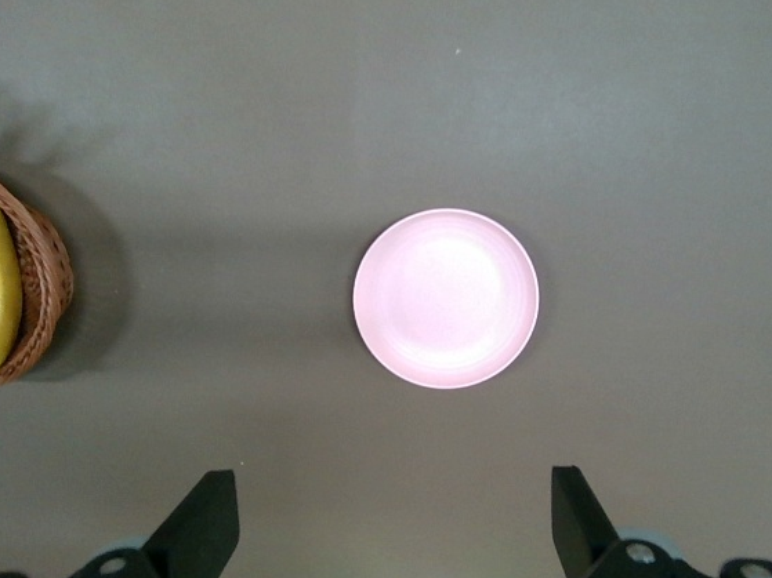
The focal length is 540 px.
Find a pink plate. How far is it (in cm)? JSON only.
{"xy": [446, 280], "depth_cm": 58.1}
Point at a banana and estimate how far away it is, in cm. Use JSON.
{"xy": [2, 261], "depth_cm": 53.6}
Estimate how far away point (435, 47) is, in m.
0.538
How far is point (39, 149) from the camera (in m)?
0.563
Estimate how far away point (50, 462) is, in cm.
64.3
